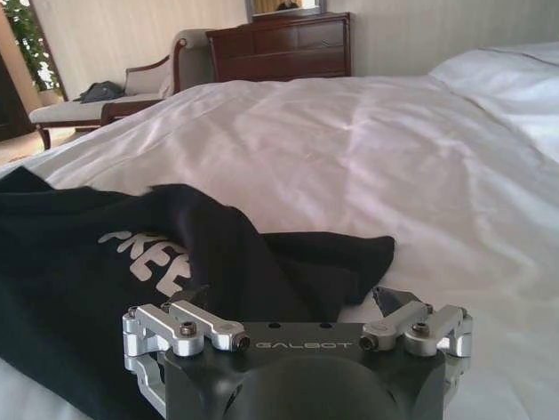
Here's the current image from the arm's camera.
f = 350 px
1. Depth-wise, the point at (435,84) or the point at (261,27): which comes first?
the point at (435,84)
2. What's the depth of the point at (422,60) in this frame, in feet? A rough figure will do.
10 ft
3. How long would a straight line from the point at (435,84) to the point at (311,133) be, in feet? A rough figure will do.
2 ft
4. Estimate, in the real 3D scene, the distance from the point at (258,88) to the point at (145,49). Measure in feet. A rough figure will do.
9 ft
5. Let me know the depth of the point at (311,133). Measure in feet. A rough figure will do.
2 ft
6. which one closer to camera, the point at (258,88) or the point at (152,34)?
the point at (258,88)
7. Report the depth value at the point at (145,49). Measure in feet. A rough figure will do.
11 ft
